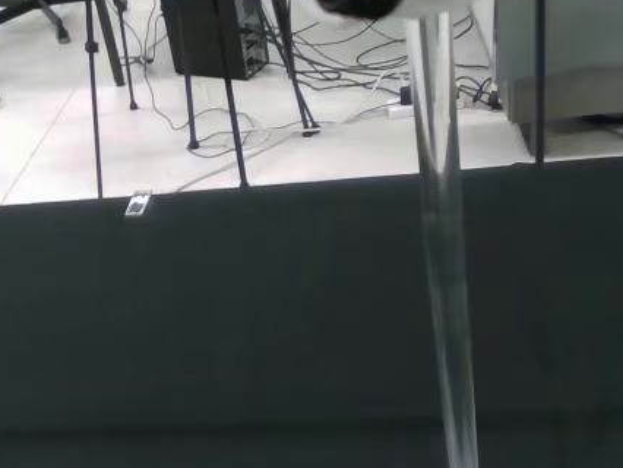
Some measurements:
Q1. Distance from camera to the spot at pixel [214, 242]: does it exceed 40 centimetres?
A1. yes

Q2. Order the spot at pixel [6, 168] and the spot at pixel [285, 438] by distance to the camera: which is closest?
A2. the spot at pixel [285, 438]

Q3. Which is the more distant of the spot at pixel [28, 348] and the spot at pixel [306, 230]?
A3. the spot at pixel [306, 230]

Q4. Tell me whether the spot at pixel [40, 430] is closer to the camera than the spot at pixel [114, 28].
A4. yes

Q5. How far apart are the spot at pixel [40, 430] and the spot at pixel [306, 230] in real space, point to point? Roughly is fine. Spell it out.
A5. thirty centimetres

